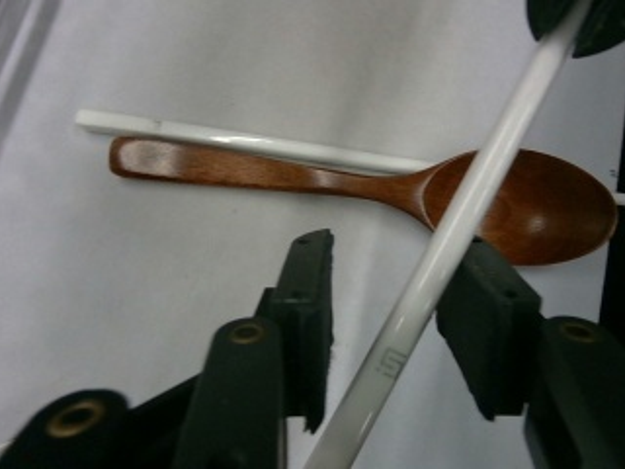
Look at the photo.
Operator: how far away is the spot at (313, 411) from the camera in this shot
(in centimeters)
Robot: 7.4 cm
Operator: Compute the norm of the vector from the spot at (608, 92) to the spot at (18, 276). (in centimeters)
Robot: 24.3 cm
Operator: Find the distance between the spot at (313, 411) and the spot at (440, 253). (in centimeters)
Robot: 3.7 cm
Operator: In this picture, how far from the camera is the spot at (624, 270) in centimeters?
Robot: 16.4 cm
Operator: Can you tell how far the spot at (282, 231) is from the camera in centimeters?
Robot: 16.2 cm
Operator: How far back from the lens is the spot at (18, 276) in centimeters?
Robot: 16.6 cm
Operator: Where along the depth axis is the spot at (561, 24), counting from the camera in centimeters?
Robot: 8.2 cm
